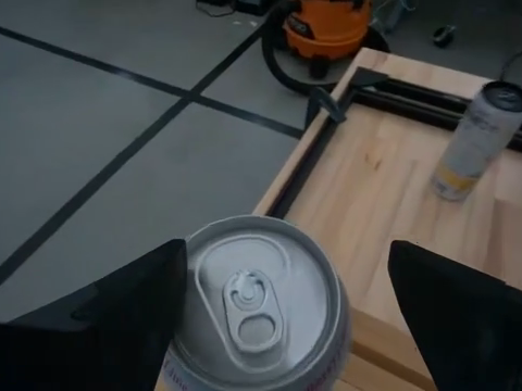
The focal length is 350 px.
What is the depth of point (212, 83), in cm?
212.2
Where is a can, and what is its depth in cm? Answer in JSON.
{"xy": [495, 115], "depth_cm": 37.9}
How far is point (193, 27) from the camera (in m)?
2.536
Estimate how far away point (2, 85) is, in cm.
211.8
